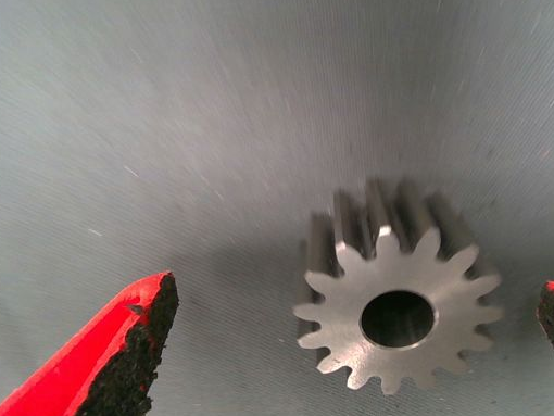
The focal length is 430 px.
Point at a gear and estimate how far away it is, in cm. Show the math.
Location: (394, 310)
Opposite edges: (307, 270), (500, 309)
Apparent size = sqrt((500 - 307)^2 + (309 - 270)^2) = 197 px
Physical size: about 4.1 cm
Depth = focal length * physical size / apparent size = 430 * 4.1 / 197 = 8.9 cm
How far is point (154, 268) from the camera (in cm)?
11.2
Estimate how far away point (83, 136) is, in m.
0.10
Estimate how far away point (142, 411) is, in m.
0.08
